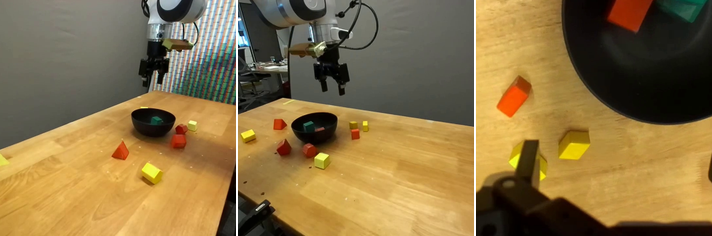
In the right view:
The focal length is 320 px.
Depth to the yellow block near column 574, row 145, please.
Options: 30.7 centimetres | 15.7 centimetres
30.7 centimetres
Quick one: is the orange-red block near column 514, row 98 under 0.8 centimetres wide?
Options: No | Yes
No
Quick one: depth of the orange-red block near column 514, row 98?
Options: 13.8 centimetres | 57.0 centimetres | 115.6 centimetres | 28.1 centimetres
28.1 centimetres
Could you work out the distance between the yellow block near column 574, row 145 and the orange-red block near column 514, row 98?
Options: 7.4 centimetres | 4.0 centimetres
7.4 centimetres
